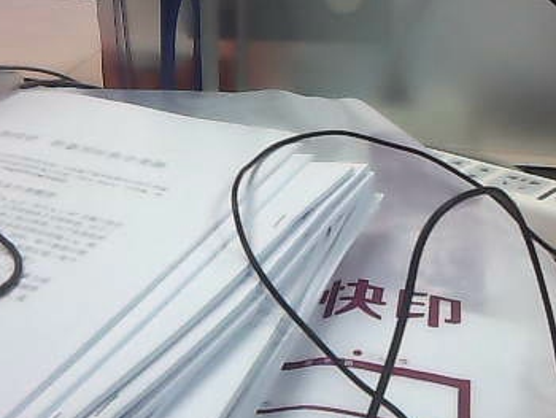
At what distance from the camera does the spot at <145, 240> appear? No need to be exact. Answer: 33 centimetres
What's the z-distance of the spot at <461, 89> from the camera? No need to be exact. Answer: 65 centimetres
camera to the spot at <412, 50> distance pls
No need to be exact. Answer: 64 centimetres
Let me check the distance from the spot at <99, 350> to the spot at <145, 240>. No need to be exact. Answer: 8 centimetres
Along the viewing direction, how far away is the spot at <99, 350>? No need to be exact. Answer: 26 centimetres
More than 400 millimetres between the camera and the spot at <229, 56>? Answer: Yes
